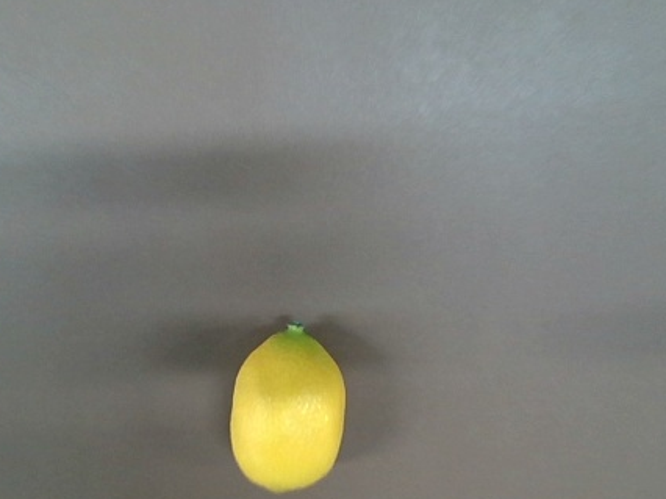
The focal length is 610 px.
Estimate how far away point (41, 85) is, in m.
0.32
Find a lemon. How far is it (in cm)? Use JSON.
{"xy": [286, 420], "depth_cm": 29.2}
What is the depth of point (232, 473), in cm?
37.5
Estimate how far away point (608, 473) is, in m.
0.36
